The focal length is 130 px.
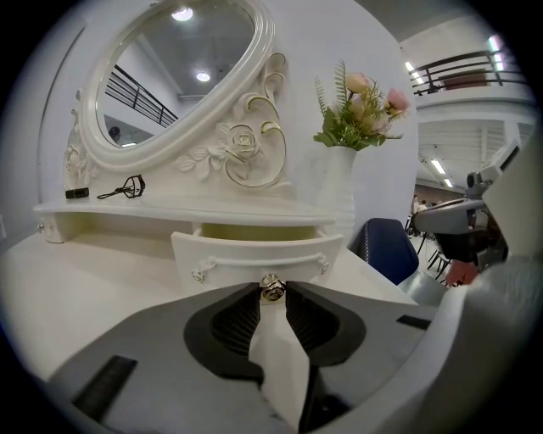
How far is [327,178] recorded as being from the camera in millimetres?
222

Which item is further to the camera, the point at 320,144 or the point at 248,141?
the point at 320,144

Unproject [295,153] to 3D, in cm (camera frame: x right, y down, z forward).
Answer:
(5.5, -14.5, 27.6)

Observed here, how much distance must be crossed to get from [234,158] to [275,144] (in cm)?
8.6

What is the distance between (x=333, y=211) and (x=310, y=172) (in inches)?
5.29

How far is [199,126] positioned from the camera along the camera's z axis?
0.605 feet

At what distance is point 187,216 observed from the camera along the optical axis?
0.370ft

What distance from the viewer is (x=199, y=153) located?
8.18 inches

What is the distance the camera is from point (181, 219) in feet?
0.368

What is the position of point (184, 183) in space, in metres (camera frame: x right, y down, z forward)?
(-0.168, -0.063, 0.215)

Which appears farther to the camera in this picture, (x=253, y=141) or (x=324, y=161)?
(x=324, y=161)

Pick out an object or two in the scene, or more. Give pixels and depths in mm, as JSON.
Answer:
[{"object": "small metal knob", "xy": [272, 288], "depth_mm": 100}]

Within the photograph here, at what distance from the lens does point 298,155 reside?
279 mm

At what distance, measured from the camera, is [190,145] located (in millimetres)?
198

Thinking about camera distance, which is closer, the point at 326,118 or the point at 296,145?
the point at 326,118

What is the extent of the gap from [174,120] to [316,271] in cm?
33.1

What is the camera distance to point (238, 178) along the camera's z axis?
0.769 feet

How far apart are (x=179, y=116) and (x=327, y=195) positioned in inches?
12.20
